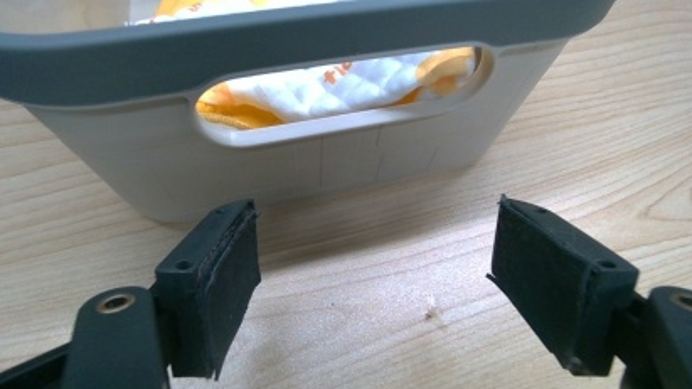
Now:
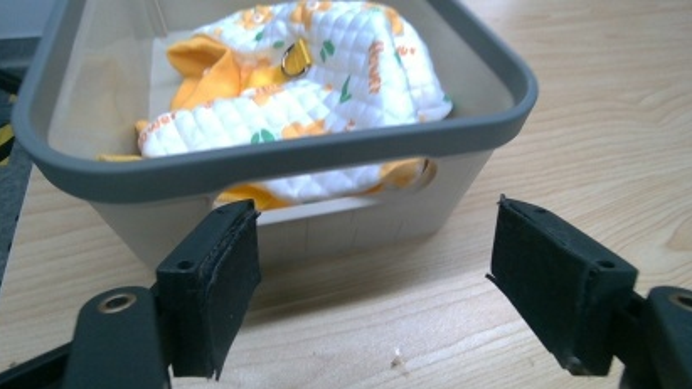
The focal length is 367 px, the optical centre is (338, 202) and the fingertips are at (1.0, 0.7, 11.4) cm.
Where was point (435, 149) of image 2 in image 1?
[494, 32]
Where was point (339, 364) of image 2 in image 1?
[363, 316]
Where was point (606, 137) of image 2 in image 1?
[677, 53]
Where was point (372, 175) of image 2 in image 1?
[407, 78]
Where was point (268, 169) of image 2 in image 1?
[264, 56]
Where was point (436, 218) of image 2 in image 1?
[478, 144]
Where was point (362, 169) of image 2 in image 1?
[394, 67]
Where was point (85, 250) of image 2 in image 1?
[60, 188]
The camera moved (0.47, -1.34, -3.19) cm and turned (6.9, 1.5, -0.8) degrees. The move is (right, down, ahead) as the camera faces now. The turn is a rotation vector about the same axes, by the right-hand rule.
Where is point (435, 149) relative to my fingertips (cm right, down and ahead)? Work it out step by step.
Match in image 1: (494, 32)
Lens distortion: small
With the camera's turn undone = (494, 32) rotated by (-6.9, -1.5, 0.8) degrees = (478, 86)
Parallax in y = 86 - 149 = -63 px
Pixels from centre = 86 - 202 = -116 px
Depth = (focal length * move down - pixels from centre * move ahead) / parallax = (367 * (-1.34) - (-116) * (-3.19)) / (-63) = (-491.78 - 370.04) / (-63) = -861.82 / (-63) = 13.7 cm
Right of the camera = (x - centre x) * depth / focal length = (435 - 338) * 13.7 / 367 = 3.6 cm
Down from the camera = (y - centre y) * depth / focal length = (149 - 202) * 13.7 / 367 = -2.0 cm
From the fingertips = (right, down, depth) - fingertips = (3.6, -2.0, 13.7) - (1.0, 0.7, 11.4) = (2.6, -2.7, 2.3) cm
Between the fingers? no
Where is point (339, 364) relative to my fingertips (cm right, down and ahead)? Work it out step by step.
Match in image 1: (363, 316)
Lens distortion: small
With the camera's turn undone = (363, 316) rotated by (-6.9, -1.5, 0.8) degrees = (352, 367)
Parallax in x = 352 - 339 = 13 px
Pixels from centre = 352 - 338 = 14 px
Depth = (focal length * move right - pixels from centre * move ahead) / parallax = (367 * 0.47 - 14 * (-3.19)) / 13 = (172.49 - (-44.66)) / 13 = 217.15 / 13 = 16.7 cm
Right of the camera = (x - centre x) * depth / focal length = (339 - 338) * 16.7 / 367 = 0.0 cm
Down from the camera = (y - centre y) * depth / focal length = (364 - 202) * 16.7 / 367 = 7.4 cm
From the fingertips = (right, down, depth) - fingertips = (0.0, 7.4, 16.7) - (1.0, 0.7, 11.4) = (-1.0, 6.7, 5.3) cm
Between the fingers? no
